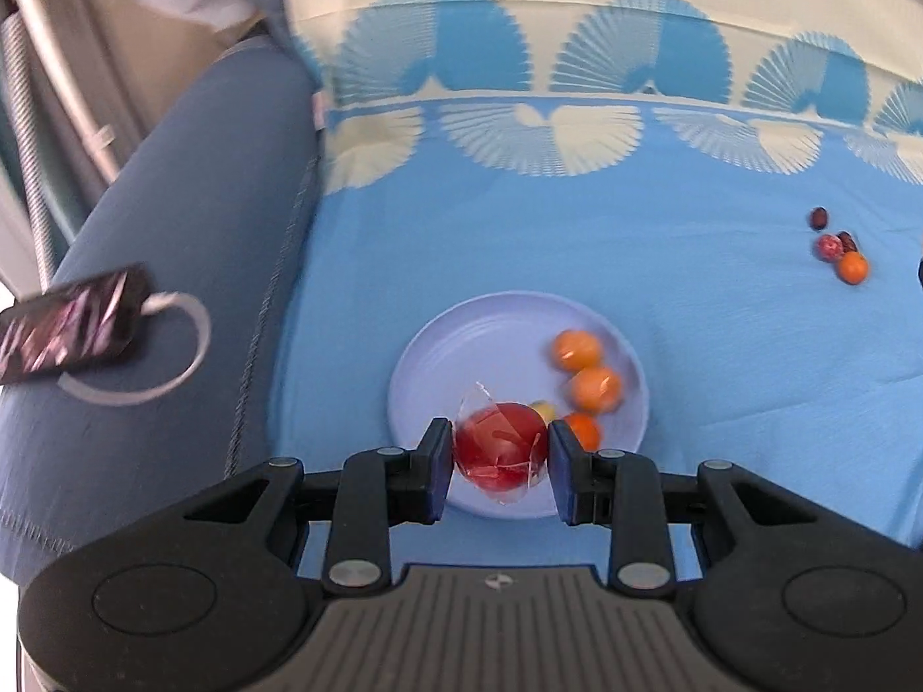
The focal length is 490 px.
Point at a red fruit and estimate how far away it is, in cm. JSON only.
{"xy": [500, 447], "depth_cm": 13.6}
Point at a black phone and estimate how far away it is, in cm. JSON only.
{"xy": [81, 324], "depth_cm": 23.6}
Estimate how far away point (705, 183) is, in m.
0.560
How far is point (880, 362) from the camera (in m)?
0.388
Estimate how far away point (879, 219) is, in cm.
51.4
